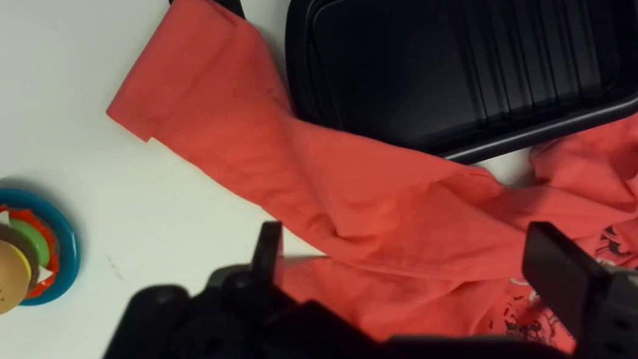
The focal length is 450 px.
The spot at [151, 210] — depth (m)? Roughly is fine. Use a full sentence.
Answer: Judging by eye, the spot at [151, 210] is 0.35 m from the camera.
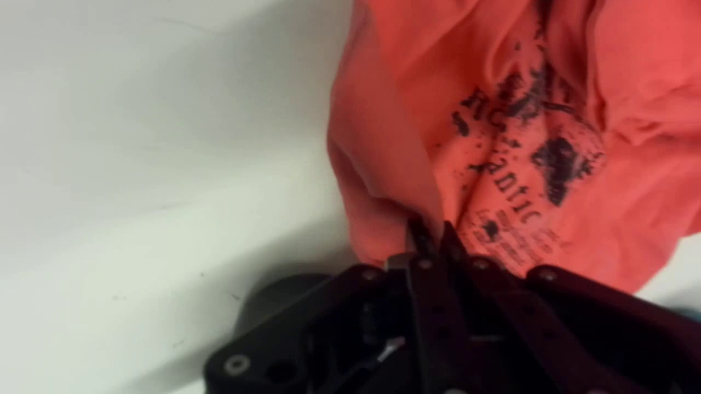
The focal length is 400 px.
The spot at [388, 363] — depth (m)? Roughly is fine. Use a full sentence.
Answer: Judging by eye, the spot at [388, 363] is 0.09 m from the camera.
